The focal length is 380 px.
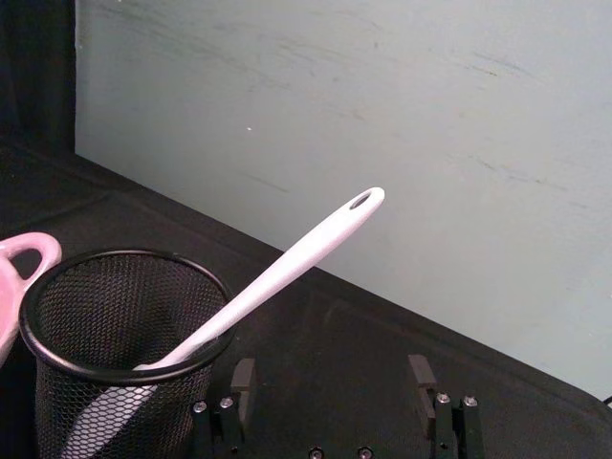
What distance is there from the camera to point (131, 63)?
76.7 centimetres

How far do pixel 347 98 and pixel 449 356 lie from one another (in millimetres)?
465

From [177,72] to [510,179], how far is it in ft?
2.132

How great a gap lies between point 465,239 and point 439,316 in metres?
0.176

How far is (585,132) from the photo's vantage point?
57.3 cm

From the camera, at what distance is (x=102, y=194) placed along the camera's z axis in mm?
429

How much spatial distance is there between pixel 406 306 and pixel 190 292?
2.087 feet

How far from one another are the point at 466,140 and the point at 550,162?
0.135 m

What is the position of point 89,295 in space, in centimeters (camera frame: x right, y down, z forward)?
(-10.9, 3.3, 18.8)

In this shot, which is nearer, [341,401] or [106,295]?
[106,295]

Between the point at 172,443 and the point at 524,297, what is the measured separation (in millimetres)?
695

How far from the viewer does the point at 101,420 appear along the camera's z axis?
15.6 centimetres

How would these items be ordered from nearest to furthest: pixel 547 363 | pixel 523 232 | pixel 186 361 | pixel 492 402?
pixel 186 361, pixel 492 402, pixel 523 232, pixel 547 363

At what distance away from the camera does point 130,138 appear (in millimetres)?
831

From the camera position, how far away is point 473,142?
0.625 meters

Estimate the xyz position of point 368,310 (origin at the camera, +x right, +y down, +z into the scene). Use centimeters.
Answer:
(6.7, 8.5, 39.8)

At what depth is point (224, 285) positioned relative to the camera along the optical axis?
0.668ft

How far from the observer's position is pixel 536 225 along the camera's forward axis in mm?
642

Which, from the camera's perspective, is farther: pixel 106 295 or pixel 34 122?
pixel 34 122

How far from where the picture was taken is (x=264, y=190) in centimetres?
77.7

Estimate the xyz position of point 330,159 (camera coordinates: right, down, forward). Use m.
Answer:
(0.047, -0.134, 0.710)

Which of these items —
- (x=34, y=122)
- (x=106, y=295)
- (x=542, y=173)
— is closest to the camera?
(x=106, y=295)

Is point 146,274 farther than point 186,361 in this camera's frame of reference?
Yes
